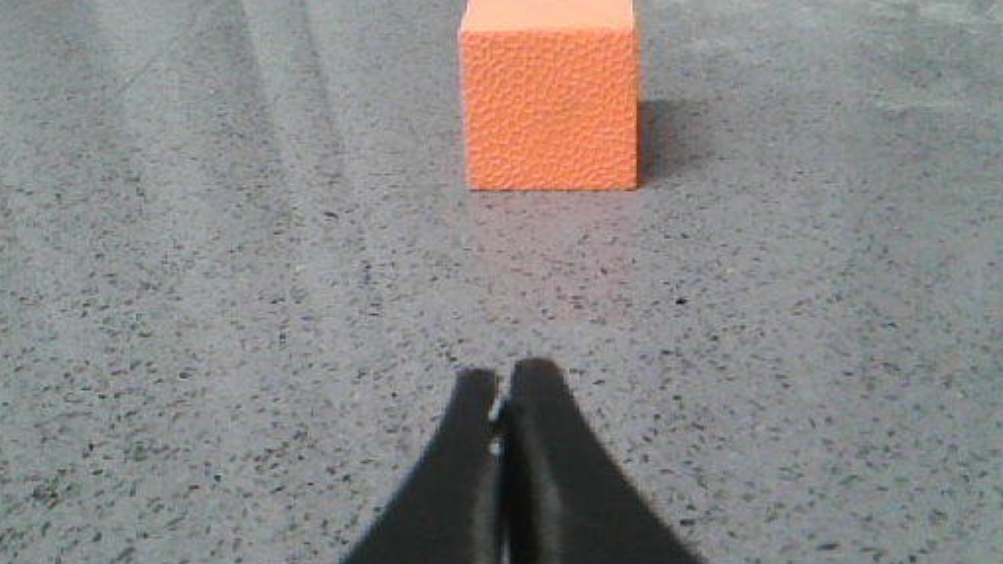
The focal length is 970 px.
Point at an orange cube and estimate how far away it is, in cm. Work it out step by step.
Location: (550, 81)
Edges: (462, 82), (639, 82)
Apparent size = 639 - 462 = 177 px
Actual size: about 5.9 cm
Depth = focal length * actual size / apparent size = 970 * 5.9 / 177 = 32.3 cm
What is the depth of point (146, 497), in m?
0.220
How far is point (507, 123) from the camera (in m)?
0.332
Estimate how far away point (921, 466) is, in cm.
21.8
